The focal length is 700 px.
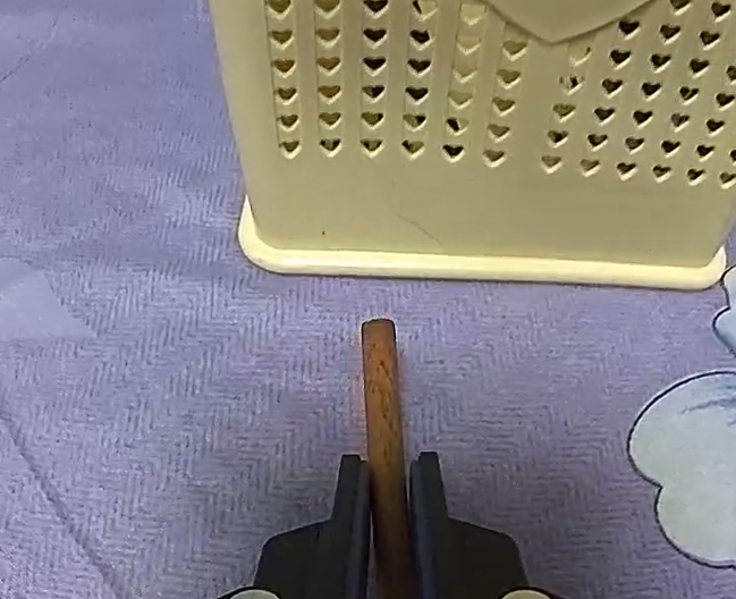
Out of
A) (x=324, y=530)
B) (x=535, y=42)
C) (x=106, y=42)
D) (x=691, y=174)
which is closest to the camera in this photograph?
(x=324, y=530)

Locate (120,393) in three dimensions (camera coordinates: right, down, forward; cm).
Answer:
(-5.7, 2.1, 15.2)

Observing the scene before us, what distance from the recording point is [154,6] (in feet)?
0.868

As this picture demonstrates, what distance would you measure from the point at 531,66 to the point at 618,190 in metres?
0.042

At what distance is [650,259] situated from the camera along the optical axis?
6.74 inches

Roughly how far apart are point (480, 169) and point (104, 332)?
9.8 cm

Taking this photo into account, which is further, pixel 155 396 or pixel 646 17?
pixel 155 396

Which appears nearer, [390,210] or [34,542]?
[34,542]

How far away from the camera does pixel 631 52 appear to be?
0.406ft

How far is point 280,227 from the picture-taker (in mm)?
170

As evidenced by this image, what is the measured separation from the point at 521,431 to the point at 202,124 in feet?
0.454

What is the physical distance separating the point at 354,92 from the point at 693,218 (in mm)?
89

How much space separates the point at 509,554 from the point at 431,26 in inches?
3.62

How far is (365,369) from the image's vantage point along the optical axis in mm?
152

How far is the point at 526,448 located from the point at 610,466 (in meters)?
0.019

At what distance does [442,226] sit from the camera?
0.166 meters

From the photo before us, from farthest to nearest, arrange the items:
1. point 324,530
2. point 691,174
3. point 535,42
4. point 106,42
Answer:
point 106,42
point 691,174
point 535,42
point 324,530

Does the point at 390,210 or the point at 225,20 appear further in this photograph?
the point at 390,210

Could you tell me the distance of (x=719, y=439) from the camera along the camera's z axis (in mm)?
145

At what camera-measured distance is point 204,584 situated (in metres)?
0.125

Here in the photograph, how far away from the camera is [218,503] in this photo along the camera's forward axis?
0.137 m

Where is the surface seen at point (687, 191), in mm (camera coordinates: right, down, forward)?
(76, -26, 151)

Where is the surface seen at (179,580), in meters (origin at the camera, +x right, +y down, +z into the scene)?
(-0.037, 0.055, 0.126)
